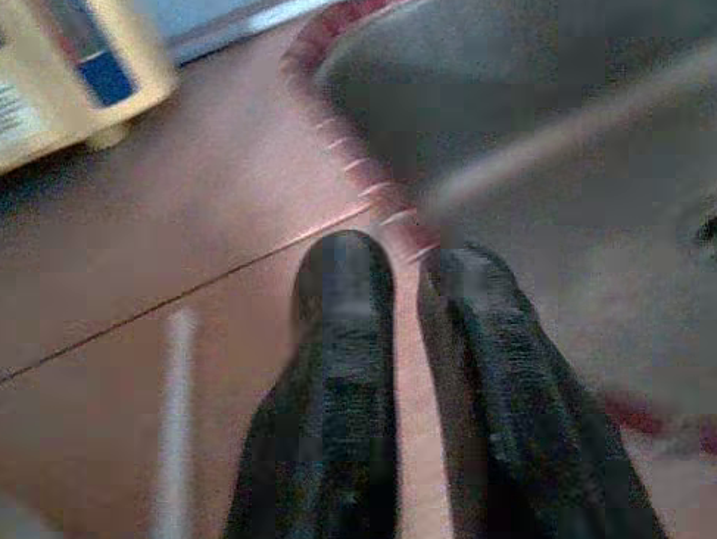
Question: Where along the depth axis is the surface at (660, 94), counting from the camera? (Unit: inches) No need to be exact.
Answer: 16 in.

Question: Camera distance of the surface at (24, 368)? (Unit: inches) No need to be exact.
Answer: 8 in.

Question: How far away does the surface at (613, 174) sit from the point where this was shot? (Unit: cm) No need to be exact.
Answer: 38 cm.

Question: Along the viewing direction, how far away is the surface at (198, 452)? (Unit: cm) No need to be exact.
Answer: 15 cm.

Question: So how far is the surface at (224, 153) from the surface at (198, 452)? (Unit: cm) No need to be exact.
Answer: 14 cm.

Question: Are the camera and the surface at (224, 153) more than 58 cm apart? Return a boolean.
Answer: False

